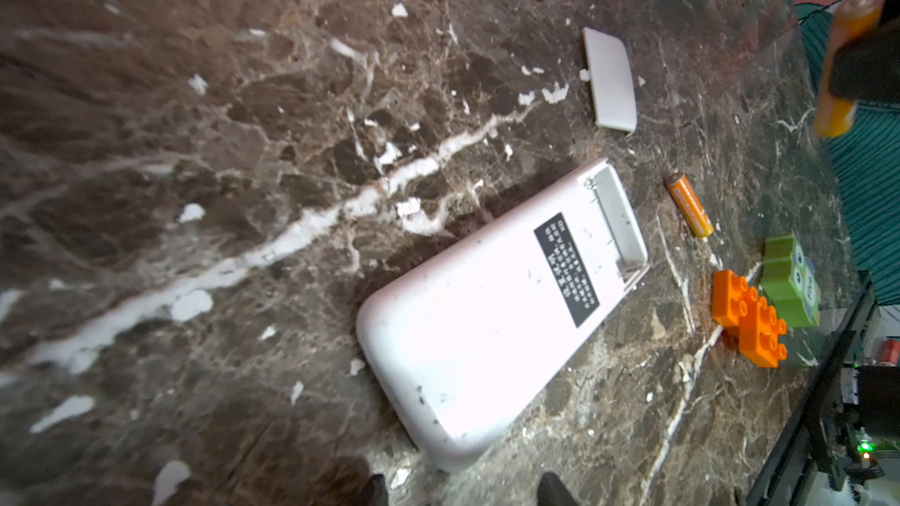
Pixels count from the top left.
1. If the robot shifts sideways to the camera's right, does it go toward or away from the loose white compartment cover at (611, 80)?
Toward.
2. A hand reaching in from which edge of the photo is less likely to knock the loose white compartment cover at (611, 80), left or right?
Left.
